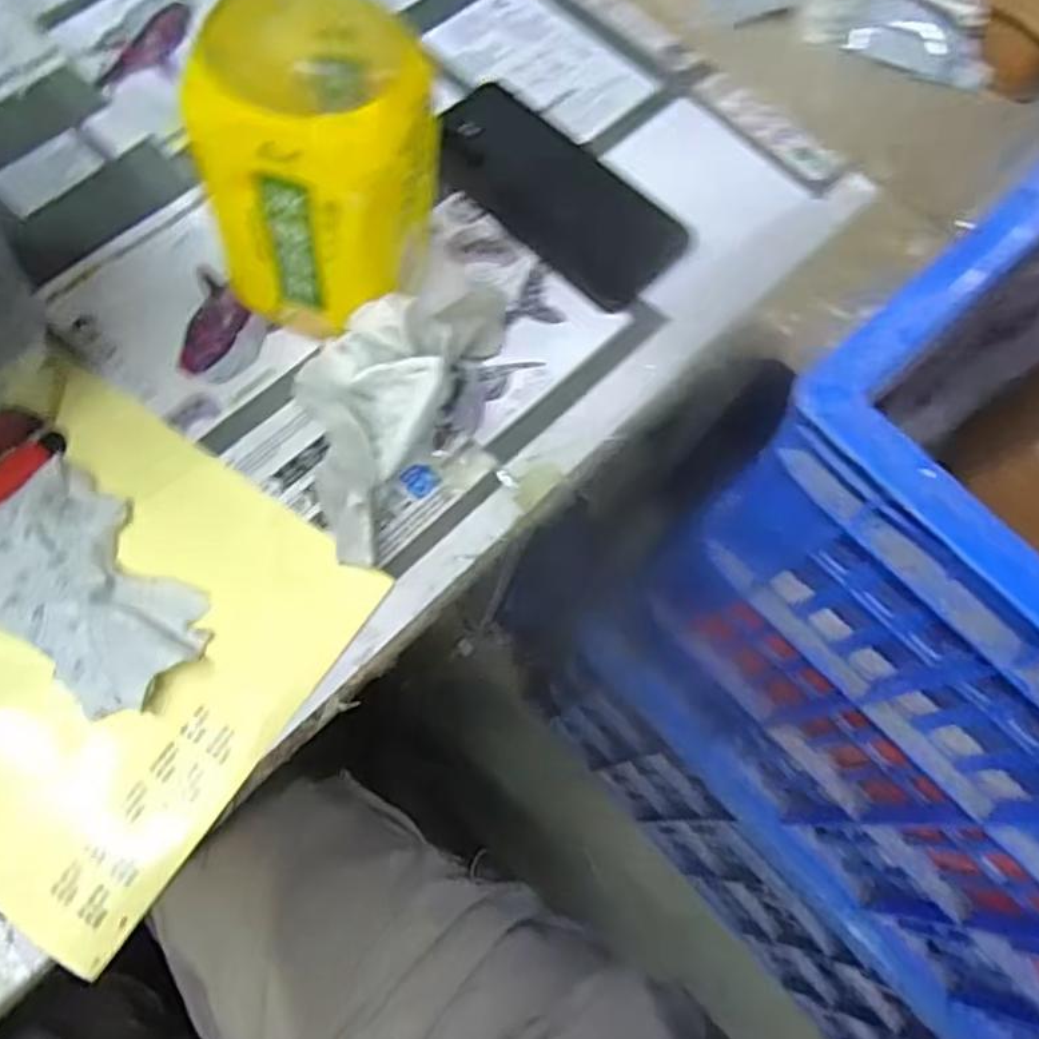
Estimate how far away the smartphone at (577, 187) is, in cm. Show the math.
Opposite edges: (443, 111), (661, 275)
Real span across the line of sight ~ 15.9 cm
Span in pixels = sqrt((661 - 443)**2 + (275 - 111)**2) = 273 px
Focal length ~ 810 px
Distance = focal length * real span / span in pixels = 810 * 15.9 / 273 = 47.2 cm
